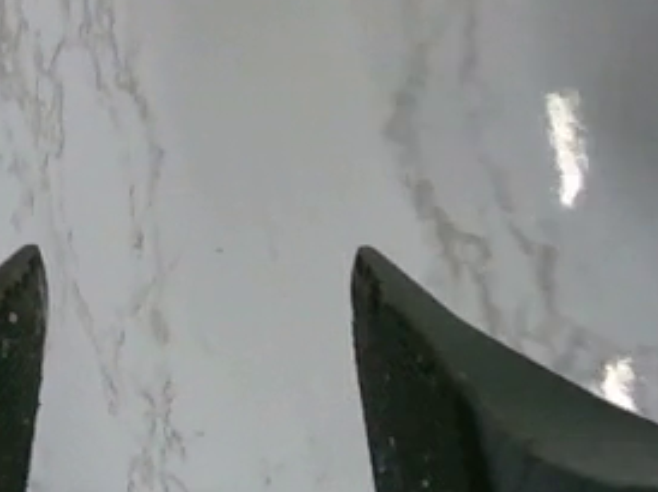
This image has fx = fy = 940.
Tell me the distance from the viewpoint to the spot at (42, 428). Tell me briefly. About 17.6 inches from the camera.
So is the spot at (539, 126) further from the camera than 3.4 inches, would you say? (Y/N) Y.
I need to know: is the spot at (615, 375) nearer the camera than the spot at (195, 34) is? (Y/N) Y.
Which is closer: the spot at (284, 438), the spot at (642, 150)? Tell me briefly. The nearer one is the spot at (642, 150).
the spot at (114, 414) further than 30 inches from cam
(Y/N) N.
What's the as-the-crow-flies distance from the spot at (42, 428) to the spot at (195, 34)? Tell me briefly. It's about 10.1 inches.
